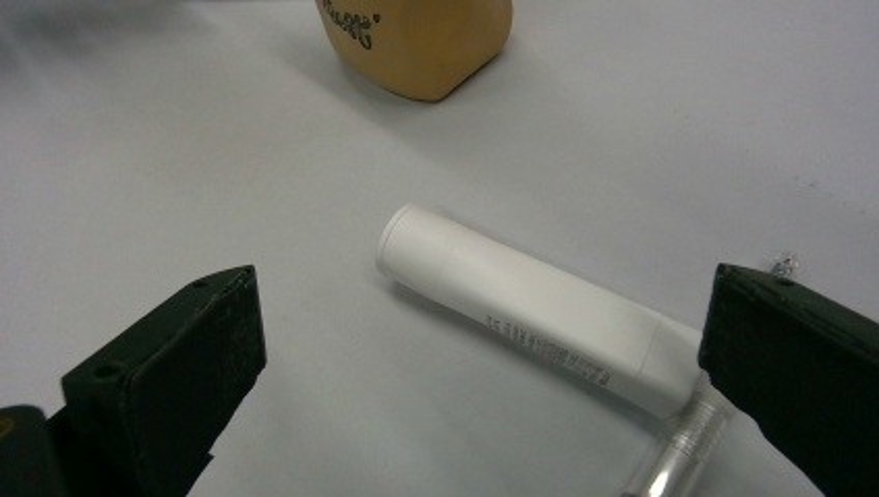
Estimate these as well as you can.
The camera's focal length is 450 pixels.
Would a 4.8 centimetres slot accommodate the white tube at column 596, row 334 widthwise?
Yes.
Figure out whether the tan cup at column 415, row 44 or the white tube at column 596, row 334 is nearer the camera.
The white tube.
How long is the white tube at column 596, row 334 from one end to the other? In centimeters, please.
Roughly 8.6 centimetres.
